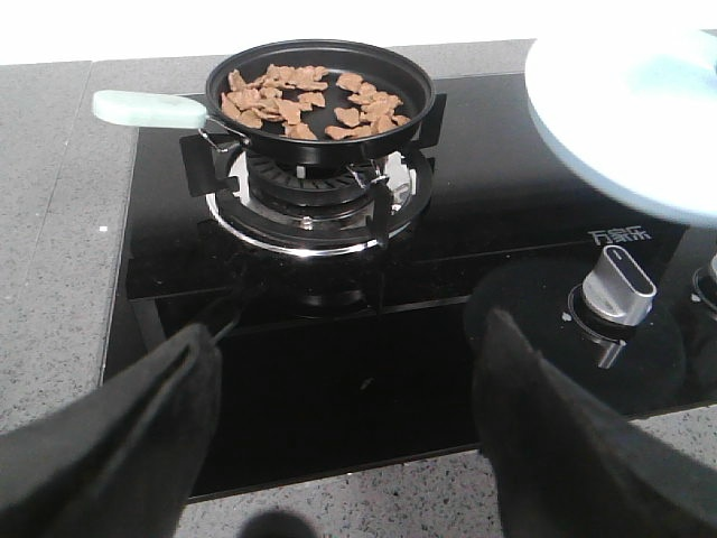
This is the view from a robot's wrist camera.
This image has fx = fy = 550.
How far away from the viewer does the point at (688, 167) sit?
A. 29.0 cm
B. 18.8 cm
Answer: A.
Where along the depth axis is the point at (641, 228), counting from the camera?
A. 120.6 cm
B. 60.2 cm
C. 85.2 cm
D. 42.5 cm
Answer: D.
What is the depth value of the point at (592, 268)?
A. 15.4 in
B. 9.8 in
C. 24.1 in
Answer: A.
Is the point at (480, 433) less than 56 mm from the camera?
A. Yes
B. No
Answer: B.
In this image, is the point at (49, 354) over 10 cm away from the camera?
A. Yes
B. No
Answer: A.
